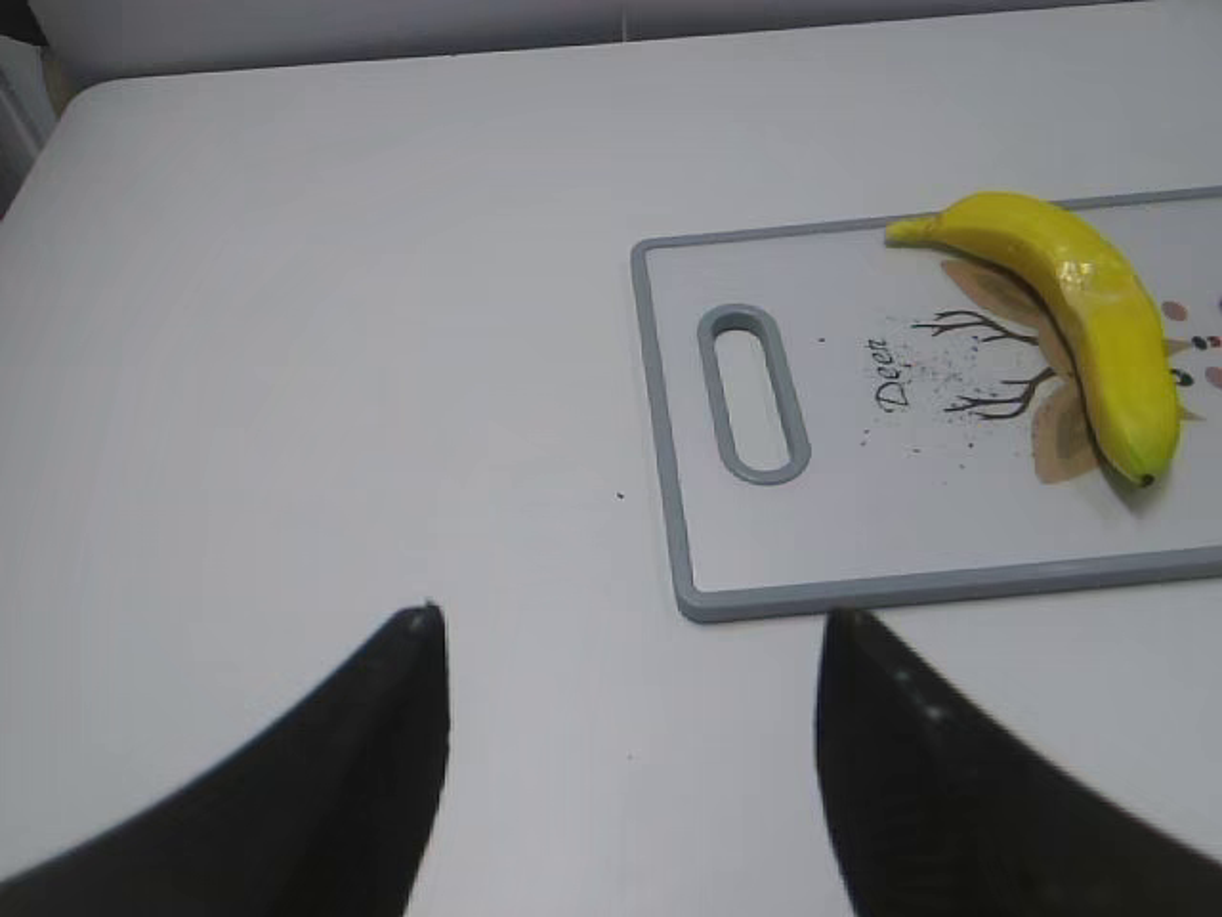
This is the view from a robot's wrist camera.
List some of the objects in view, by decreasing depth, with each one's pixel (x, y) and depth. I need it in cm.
- yellow banana: [1110, 325]; 41.7 cm
- gray cutting board: [942, 449]; 41.4 cm

